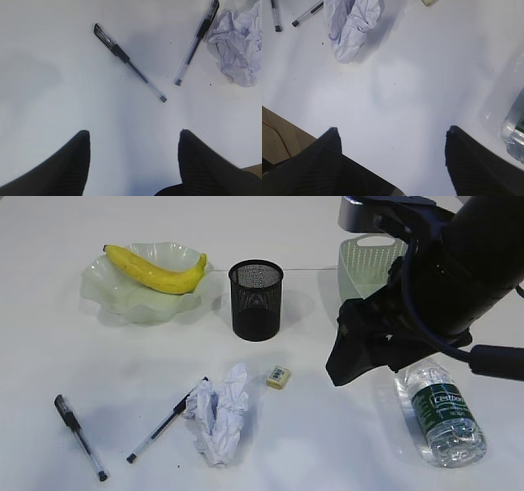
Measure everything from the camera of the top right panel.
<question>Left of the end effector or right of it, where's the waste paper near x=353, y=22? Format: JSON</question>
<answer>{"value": "left"}</answer>
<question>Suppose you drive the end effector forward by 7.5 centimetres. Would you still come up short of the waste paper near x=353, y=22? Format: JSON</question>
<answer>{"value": true}</answer>
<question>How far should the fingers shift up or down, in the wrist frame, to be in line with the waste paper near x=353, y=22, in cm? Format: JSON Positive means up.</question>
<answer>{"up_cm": 4.5}</answer>
